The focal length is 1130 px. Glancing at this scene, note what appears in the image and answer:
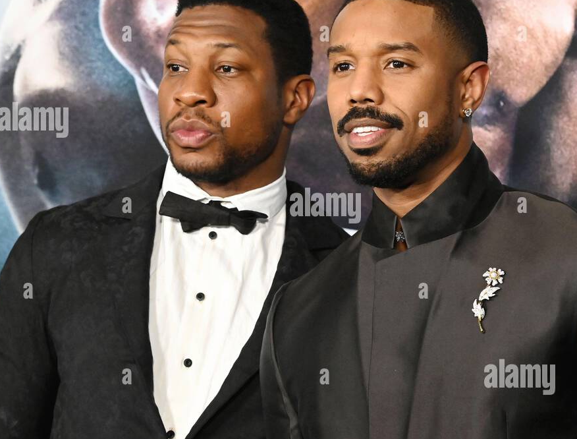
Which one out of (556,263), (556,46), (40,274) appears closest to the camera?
(556,263)

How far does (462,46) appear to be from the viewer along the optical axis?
2421 millimetres

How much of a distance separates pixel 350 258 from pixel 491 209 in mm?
354

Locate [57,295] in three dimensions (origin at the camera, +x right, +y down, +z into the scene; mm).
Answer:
(-546, 180, 2689)

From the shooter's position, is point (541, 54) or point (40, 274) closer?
point (40, 274)

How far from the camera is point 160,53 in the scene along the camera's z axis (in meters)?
3.91

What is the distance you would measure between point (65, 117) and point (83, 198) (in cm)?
28

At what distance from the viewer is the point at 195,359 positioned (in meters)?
2.64

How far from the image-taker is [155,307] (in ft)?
8.87

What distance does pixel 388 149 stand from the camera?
7.74 ft

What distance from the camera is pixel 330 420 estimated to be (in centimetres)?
237

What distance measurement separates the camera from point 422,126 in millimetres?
2363

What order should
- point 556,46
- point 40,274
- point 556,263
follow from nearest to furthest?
point 556,263, point 40,274, point 556,46

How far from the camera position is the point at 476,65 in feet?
7.99

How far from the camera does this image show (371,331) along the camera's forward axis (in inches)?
94.5

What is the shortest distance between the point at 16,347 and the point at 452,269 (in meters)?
1.05

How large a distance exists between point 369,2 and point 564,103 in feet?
5.13

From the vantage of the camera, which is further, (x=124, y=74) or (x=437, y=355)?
(x=124, y=74)

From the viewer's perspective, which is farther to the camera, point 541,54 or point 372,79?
point 541,54

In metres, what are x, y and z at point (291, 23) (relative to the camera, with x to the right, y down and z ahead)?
(0.01, -0.51, 2.92)

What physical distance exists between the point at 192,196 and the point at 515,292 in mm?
918

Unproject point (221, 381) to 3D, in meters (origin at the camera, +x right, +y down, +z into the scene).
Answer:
(-0.15, 0.37, 2.60)

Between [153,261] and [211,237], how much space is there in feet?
0.50
